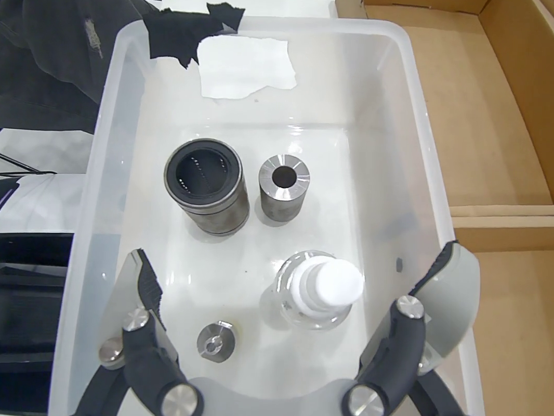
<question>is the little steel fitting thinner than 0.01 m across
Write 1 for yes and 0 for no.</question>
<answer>0</answer>
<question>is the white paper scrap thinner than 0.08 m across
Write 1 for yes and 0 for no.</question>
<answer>1</answer>
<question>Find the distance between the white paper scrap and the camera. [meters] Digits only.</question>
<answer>0.190</answer>
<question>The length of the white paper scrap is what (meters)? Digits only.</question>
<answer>0.072</answer>
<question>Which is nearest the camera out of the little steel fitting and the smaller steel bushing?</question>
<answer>little steel fitting</answer>
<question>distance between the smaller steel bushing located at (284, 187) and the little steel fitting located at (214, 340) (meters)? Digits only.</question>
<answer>0.120</answer>
